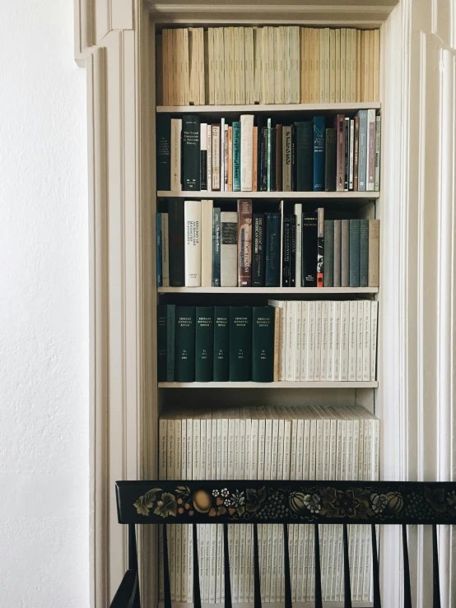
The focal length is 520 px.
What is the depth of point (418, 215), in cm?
156.2
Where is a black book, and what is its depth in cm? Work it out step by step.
Pixel: (176, 243)
Edge pixels: (174, 198), (178, 286)
Apparent size = √((178 - 174)² + (286 - 198)²) = 88 px
True size ≈ 28.4 cm
Distance = focal length × true size / apparent size = 520 × 28.4 / 88 = 167.8 cm
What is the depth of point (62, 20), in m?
1.641
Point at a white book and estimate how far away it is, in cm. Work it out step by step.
Pixel: (366, 341)
Edge pixels: (366, 299), (366, 381)
Apparent size = 381 - 299 = 82 px
True size ≈ 26.5 cm
Distance = focal length × true size / apparent size = 520 × 26.5 / 82 = 168.0 cm
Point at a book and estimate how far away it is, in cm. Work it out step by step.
Pixel: (193, 243)
Edge pixels: (192, 201), (193, 286)
Apparent size = √((193 - 192)² + (286 - 201)²) = 85 px
True size ≈ 27.4 cm
Distance = focal length × true size / apparent size = 520 × 27.4 / 85 = 167.6 cm
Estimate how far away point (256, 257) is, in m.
1.657
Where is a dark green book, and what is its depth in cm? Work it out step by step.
Pixel: (262, 344)
Edge pixels: (262, 306), (262, 381)
Apparent size = 381 - 306 = 75 px
True size ≈ 24.0 cm
Distance = focal length × true size / apparent size = 520 × 24.0 / 75 = 166.4 cm
